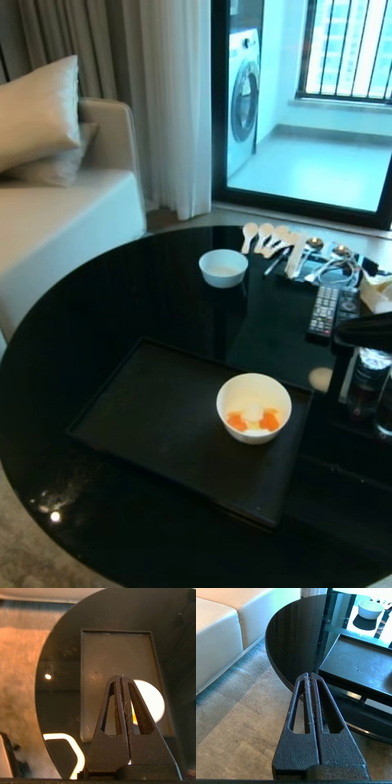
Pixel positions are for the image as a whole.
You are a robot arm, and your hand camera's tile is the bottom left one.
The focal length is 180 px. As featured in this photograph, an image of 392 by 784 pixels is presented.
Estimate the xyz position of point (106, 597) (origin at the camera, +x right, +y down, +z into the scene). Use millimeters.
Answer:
(34, -346, 684)

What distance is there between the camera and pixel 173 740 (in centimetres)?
44.4

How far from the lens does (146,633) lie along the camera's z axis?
60.9 cm

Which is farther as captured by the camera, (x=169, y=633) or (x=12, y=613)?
(x=12, y=613)

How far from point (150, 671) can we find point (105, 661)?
0.468ft

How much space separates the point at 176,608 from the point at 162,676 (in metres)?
0.338

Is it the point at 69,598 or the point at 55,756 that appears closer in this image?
the point at 55,756

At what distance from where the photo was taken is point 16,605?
49.60 inches

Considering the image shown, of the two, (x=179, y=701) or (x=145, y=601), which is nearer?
(x=179, y=701)

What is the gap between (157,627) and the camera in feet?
2.060

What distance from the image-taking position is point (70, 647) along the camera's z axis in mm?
571

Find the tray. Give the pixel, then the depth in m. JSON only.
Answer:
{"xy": [106, 658], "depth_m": 0.554}

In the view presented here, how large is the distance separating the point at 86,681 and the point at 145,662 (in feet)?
0.650

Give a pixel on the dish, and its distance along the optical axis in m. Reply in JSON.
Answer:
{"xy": [152, 702], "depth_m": 0.440}

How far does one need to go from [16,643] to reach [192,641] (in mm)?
980

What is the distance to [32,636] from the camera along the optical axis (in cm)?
113.4

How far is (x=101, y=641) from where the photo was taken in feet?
1.915

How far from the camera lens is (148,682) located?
1.701ft

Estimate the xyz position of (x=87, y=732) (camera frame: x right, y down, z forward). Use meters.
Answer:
(-0.025, 0.118, 0.445)
